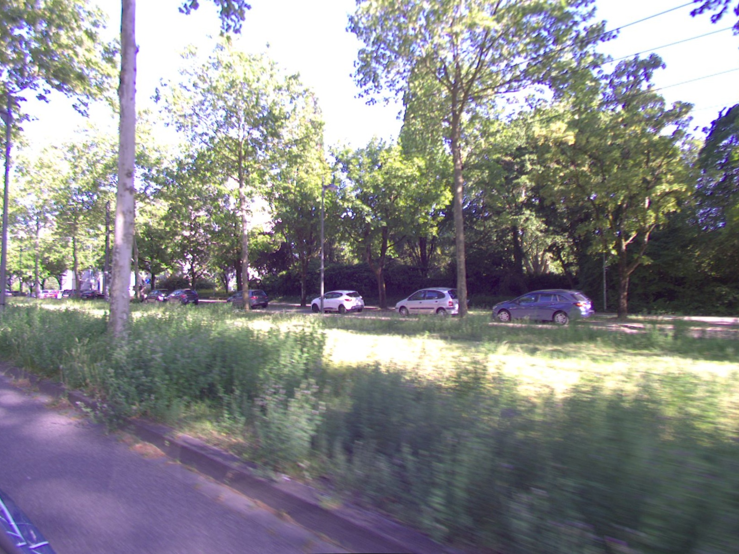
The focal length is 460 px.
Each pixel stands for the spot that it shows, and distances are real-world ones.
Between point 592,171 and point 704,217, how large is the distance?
8236 millimetres

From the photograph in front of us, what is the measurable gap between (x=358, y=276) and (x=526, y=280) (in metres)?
14.7

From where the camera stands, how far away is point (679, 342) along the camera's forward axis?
9970 mm

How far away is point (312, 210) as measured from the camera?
37.0 meters

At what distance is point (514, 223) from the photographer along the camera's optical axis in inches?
1223

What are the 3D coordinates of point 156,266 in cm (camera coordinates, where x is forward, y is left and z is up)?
(5258, 2440, 118)

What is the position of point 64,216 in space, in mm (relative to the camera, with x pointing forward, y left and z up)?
(39150, 25992, 5041)

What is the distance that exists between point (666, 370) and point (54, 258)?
9099 centimetres

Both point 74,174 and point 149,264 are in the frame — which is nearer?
point 74,174

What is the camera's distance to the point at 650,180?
21.5 meters

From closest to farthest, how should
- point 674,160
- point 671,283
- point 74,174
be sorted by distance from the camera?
point 674,160
point 671,283
point 74,174

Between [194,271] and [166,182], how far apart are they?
62.8 ft

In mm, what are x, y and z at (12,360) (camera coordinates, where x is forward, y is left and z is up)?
(8065, 6265, -1431)

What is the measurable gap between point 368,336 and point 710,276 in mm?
22967

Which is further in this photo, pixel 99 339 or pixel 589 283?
pixel 589 283

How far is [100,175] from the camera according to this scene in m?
35.1

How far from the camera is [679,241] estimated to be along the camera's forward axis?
85.2 feet

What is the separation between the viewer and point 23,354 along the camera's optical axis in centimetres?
762

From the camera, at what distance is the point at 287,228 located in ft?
124

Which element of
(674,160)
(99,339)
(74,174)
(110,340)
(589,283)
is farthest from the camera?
(74,174)

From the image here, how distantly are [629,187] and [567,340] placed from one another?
44.2ft

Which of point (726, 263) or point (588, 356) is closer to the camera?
point (588, 356)

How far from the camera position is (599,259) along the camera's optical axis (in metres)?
28.2
